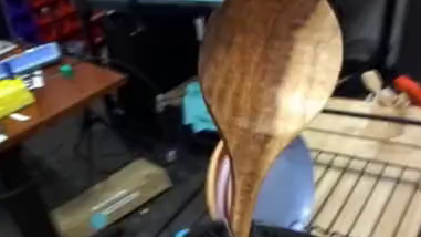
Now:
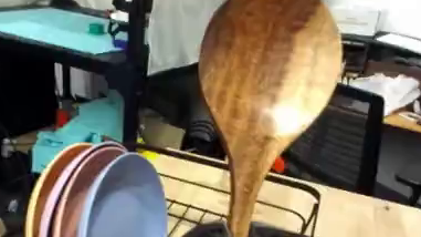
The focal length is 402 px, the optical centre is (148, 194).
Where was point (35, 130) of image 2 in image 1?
[183, 82]
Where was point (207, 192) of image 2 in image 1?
[354, 138]
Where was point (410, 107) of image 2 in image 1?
out of view
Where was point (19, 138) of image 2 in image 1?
[170, 93]
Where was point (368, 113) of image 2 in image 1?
out of view
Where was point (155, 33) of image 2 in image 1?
out of view
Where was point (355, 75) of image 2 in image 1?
out of view
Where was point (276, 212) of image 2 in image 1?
out of view
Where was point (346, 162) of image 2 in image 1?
out of view
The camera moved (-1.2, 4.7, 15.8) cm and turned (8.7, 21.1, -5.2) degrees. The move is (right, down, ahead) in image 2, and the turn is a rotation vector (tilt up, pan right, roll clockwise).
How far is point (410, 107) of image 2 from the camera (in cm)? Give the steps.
Same point in image 1: out of view, so can't triangulate
Depth ≈ 174.8 cm
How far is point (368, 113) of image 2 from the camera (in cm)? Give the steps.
Same point in image 1: out of view, so can't triangulate
Depth ≈ 121.3 cm
